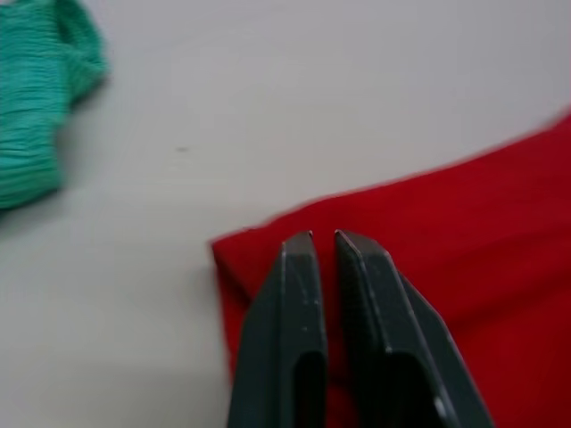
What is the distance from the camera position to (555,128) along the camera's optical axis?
135 millimetres

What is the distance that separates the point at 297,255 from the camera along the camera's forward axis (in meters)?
0.073

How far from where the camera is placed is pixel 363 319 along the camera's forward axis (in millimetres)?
64

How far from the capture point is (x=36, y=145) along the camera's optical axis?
119 mm

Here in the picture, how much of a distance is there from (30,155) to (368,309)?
0.121 meters

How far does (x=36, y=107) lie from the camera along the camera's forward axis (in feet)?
0.426

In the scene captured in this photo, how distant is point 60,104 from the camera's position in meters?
0.134

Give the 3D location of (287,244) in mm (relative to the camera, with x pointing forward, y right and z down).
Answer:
(79, 0, 7)

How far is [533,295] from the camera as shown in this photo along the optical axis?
9.2 centimetres

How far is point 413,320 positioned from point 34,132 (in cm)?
13.5

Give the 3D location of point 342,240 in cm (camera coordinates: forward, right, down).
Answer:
(8.3, 1.3, 0.6)

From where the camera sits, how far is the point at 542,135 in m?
0.134

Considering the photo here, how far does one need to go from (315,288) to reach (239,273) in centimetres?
3.5

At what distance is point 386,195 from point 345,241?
0.137 feet

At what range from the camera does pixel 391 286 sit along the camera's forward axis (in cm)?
6.6

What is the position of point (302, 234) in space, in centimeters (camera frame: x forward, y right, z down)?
(8.5, 0.4, 0.5)

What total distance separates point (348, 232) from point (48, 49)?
0.491ft
